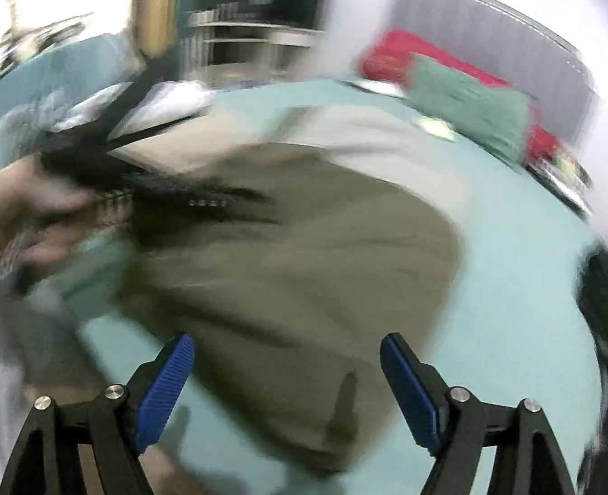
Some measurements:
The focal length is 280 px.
> From the camera, how far is point column 441, row 175 in cm?
55.7 cm
> Check: point column 249, row 442 nearer than 7.4 cm to camera? Reply YES or NO.
NO
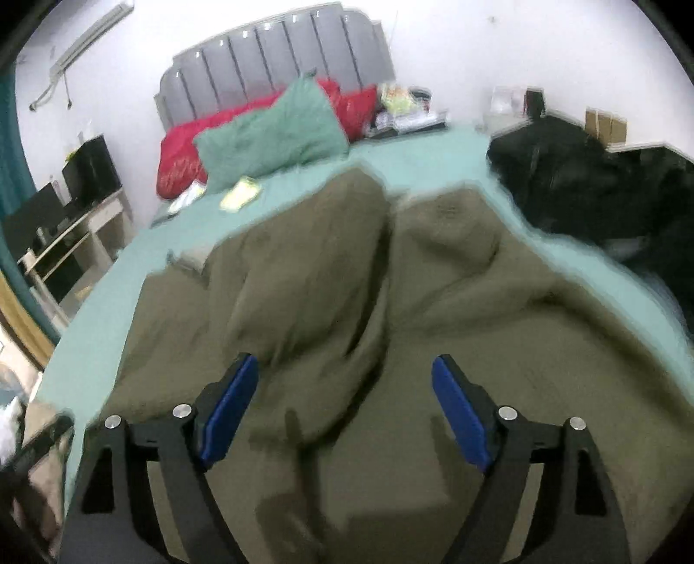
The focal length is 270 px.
> From the camera, how far is point column 176, row 352 in cm?
24.5 cm
> Check: point column 253, row 436 nearer than 23 cm to camera? Reply YES or NO.
YES
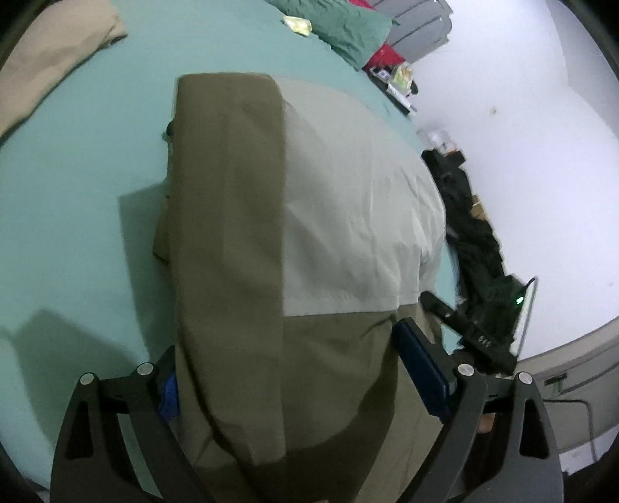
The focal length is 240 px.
> From the camera, how far is point column 412, row 353 in cm?
9.0 cm
> Check: point column 507, row 209 nearer than 300 cm to camera? Reply YES or NO.
YES
